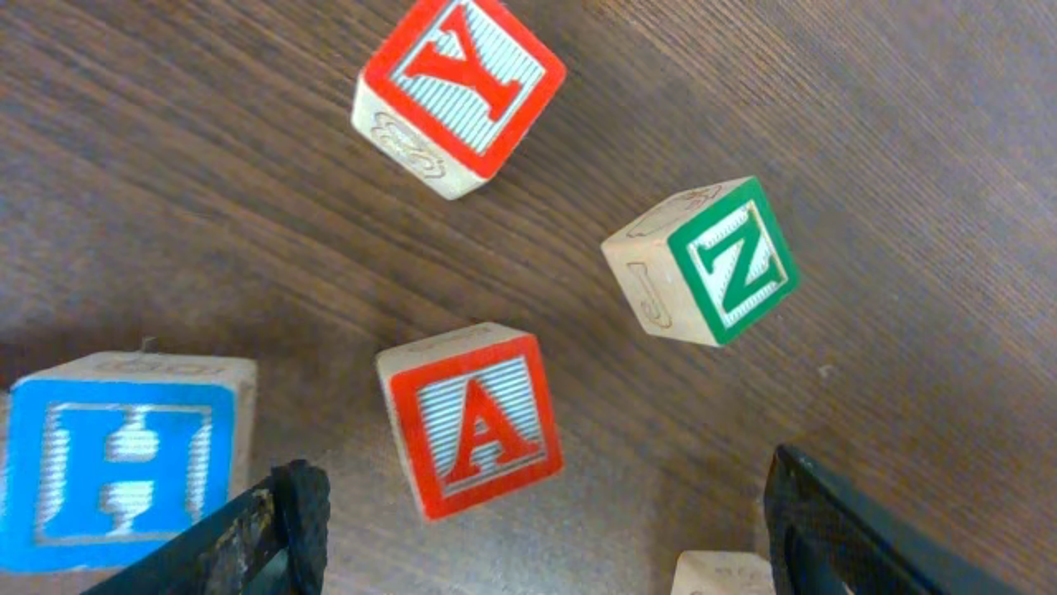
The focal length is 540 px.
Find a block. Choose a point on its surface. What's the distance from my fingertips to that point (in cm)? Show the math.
Where the fingertips would meet: pixel (523, 488), depth ≈ 9.5 cm
Block: pixel (459, 80), depth ≈ 10.2 cm
Forward = object depth - fingertip depth = 10.2 - 9.5 = 0.7 cm
Right of the fingertips ≈ -1.2 cm
Down from the fingertips ≈ -7.5 cm
Distance = sqrt(forward^2 + right^2 + down^2) = sqrt(0.7^2 + (-1.2)^2 + (-7.5)^2) = 7.6 cm
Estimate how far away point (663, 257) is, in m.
0.123
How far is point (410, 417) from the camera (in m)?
0.101
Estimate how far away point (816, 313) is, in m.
0.178
